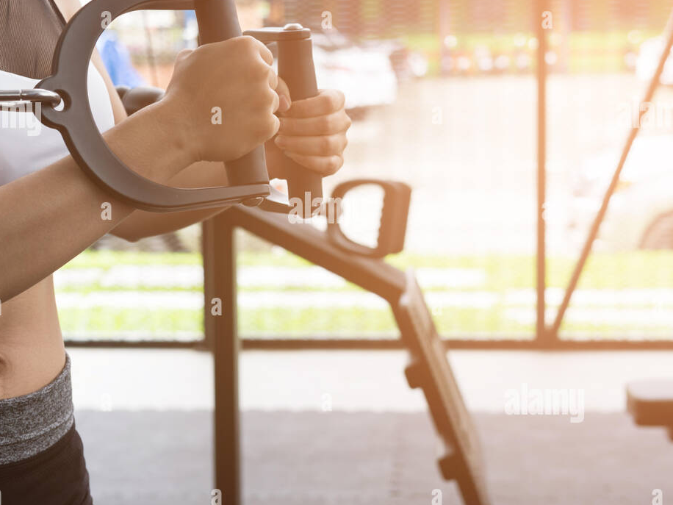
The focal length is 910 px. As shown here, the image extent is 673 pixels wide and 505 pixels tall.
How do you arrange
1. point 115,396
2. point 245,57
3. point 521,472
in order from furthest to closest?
point 115,396 > point 521,472 > point 245,57

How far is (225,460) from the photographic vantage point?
1667 millimetres

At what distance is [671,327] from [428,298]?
1016 millimetres

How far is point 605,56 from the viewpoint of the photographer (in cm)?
363

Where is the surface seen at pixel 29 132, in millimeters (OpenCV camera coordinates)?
(-251, -98, 741)

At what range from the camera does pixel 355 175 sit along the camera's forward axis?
3825 millimetres

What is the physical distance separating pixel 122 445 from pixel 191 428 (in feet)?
0.80

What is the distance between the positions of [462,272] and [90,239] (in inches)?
142

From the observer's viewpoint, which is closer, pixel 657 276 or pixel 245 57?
pixel 245 57

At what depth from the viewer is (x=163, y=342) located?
3.89 meters

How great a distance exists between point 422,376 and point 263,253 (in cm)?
276

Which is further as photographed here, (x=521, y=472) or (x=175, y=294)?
(x=175, y=294)

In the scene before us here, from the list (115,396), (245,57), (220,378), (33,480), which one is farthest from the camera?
(115,396)

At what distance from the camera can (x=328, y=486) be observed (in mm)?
2569

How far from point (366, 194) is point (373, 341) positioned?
2.12 ft

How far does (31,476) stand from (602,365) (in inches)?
122

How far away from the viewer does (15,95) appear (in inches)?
18.6

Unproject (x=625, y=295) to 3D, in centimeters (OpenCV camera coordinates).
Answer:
(124, 18, 393)

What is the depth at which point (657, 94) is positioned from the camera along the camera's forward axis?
3.57 m

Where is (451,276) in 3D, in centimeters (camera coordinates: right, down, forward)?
(51, 11, 407)

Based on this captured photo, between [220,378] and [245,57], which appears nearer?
[245,57]

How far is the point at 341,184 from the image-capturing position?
1.17 meters

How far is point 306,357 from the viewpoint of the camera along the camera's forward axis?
379 cm
